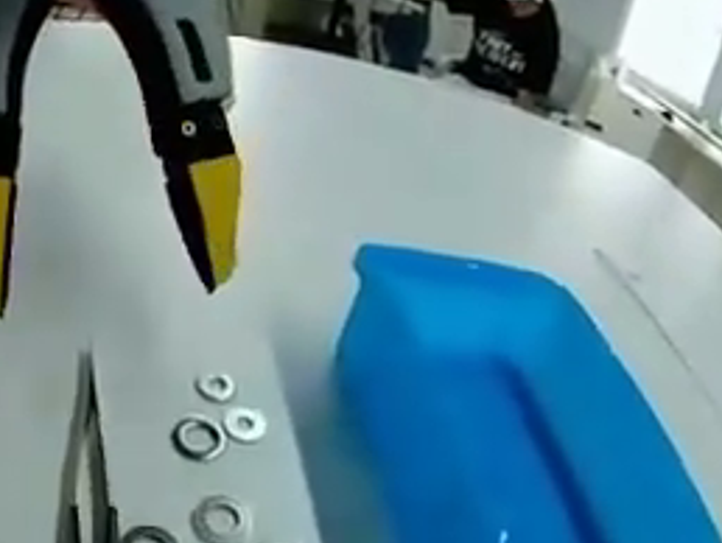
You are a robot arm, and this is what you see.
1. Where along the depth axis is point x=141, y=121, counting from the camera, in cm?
Approx. 41.8 centimeters.
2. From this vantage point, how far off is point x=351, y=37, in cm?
Approx. 224.1 centimeters.
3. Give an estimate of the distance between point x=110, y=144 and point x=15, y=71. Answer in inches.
Approx. 8.1 inches.
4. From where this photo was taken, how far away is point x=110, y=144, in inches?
Approx. 14.6 inches.
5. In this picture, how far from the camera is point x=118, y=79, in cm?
Approx. 48.7 centimeters.
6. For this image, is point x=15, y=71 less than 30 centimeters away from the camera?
Yes.
